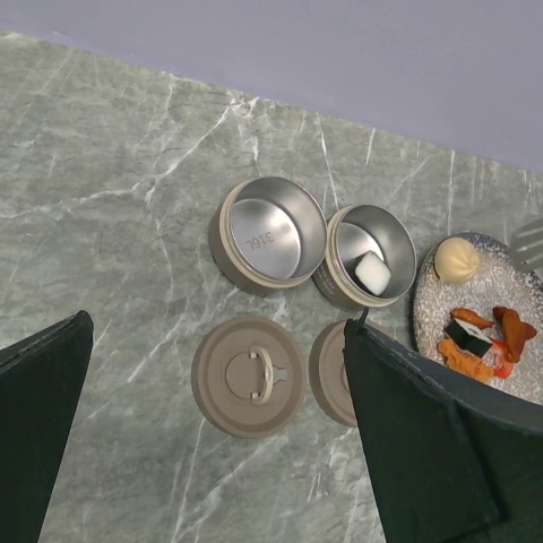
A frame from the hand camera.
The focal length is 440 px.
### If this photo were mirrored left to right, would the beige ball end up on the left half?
yes

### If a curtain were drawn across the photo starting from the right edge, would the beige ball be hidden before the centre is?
yes

